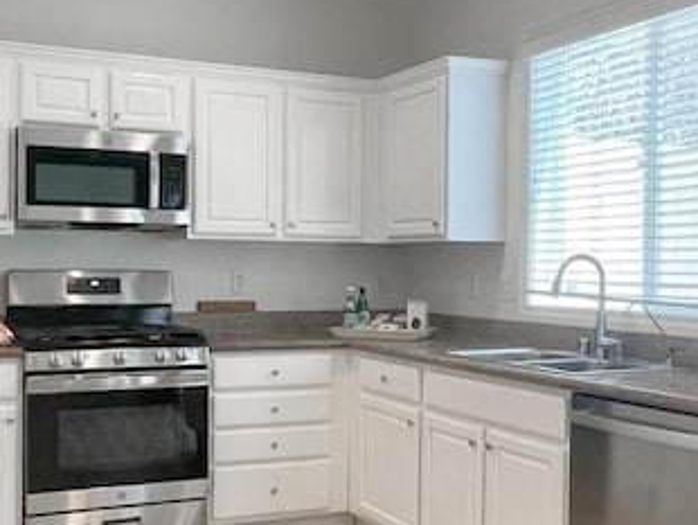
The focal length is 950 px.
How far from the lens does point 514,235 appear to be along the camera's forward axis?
4.45 meters

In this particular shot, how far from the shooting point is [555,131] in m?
4.23

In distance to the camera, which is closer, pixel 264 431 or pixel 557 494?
pixel 557 494

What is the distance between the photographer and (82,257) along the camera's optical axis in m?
4.55

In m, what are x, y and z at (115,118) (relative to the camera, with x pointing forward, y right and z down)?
(4.33, -1.06, -0.66)

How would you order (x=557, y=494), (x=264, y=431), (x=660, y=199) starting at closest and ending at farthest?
(x=557, y=494) → (x=660, y=199) → (x=264, y=431)

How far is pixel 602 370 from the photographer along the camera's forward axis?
3394mm

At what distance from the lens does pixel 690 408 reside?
253cm

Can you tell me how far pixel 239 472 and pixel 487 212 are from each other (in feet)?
5.42

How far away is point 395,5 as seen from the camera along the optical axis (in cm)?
544

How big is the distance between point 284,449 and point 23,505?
45.4 inches

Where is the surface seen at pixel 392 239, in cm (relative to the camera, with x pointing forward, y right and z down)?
(478, 22, -11)

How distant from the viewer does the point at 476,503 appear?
3473 mm

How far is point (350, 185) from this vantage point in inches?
192

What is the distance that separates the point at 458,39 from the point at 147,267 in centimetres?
197

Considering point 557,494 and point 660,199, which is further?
point 660,199

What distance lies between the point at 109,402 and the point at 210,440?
49 centimetres

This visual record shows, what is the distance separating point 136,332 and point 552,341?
1.84 m

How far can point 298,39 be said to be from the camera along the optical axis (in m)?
5.19

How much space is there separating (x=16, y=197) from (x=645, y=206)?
8.58 ft

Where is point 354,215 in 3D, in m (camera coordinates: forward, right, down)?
(4.91, 0.03, -0.24)

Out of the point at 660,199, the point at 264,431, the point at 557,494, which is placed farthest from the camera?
the point at 264,431
